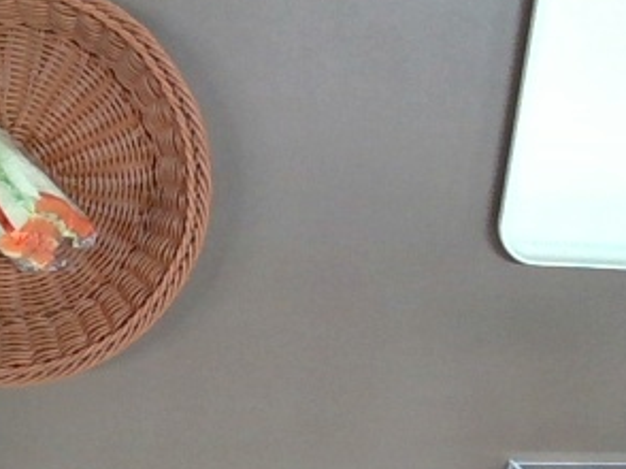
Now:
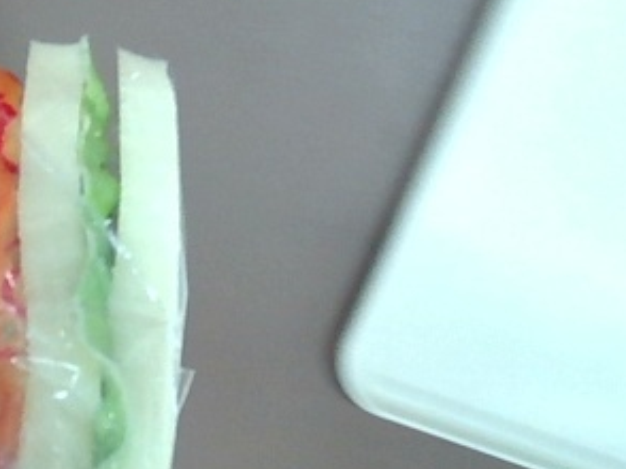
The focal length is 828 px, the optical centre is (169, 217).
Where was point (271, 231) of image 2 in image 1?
[436, 169]
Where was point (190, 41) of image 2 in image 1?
[358, 69]
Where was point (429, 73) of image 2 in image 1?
[507, 44]
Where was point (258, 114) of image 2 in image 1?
[410, 100]
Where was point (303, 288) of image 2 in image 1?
[465, 199]
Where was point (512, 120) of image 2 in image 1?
[566, 57]
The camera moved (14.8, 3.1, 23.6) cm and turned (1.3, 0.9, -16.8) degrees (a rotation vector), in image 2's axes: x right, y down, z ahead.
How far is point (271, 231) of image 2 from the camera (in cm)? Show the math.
Match in image 1: (436, 169)
Lens distortion: small
With the camera's turn undone = (436, 169) rotated by (-1.3, -0.9, 16.8) degrees = (422, 265)
Disparity in x = 422 - 271 = 151 px
Pixels from centre = 422 - 169 = 253 px
Depth = (focal length * move right - pixels from centre * move ahead) / disparity = (828 * 14.8 - 253 * 23.6) / 151 = (12254.4 - 5970.8) / 151 = 6283.6 / 151 = 41.6 cm
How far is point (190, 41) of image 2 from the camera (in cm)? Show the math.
Match in image 1: (358, 69)
Lens distortion: small
With the camera's turn undone = (358, 69) rotated by (-1.3, -0.9, 16.8) degrees = (376, 147)
Disparity in x = 376 - 190 = 186 px
Pixels from centre = 376 - 169 = 207 px
Depth = (focal length * move right - pixels from centre * move ahead) / disparity = (828 * 14.8 - 207 * 23.6) / 186 = (12254.4 - 4885.2) / 186 = 7369.2 / 186 = 39.6 cm
